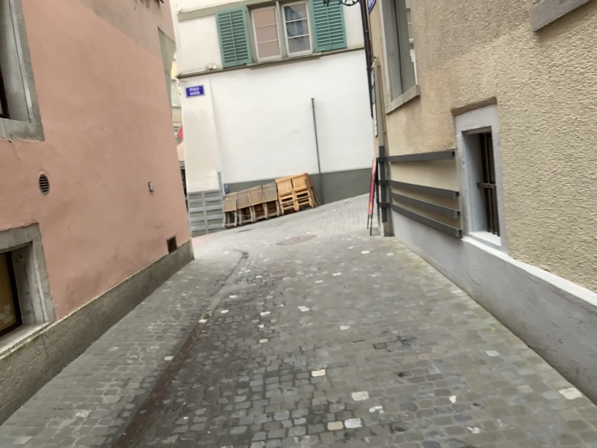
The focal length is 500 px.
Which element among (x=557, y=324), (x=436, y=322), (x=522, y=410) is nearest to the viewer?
(x=522, y=410)

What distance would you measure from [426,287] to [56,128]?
3.78m

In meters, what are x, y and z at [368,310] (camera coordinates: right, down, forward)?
(0.68, 0.78, 4.54)

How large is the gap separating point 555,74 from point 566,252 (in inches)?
37.0

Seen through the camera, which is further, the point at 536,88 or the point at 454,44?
the point at 454,44

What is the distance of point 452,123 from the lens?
4.46 metres

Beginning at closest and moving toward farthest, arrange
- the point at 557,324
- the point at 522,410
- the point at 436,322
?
the point at 522,410 → the point at 557,324 → the point at 436,322

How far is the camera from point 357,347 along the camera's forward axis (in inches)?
148

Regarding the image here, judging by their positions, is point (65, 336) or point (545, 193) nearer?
point (545, 193)

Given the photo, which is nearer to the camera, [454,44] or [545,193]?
[545,193]

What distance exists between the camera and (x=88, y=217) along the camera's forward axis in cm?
490

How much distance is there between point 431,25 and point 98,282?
401 centimetres

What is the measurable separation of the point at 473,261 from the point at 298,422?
2.12 meters

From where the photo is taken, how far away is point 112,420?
3.16 meters

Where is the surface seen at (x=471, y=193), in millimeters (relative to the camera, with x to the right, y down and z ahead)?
(1539, -264, 4332)

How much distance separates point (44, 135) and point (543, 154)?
3.75 meters

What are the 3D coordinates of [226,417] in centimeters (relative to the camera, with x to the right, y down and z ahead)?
(-40, 116, 300)

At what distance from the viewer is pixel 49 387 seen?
3.66 metres

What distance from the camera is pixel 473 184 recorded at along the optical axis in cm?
430

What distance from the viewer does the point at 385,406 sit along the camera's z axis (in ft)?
9.34

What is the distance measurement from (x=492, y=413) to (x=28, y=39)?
430cm

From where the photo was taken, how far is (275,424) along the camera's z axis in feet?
9.26

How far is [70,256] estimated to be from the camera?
4.44m
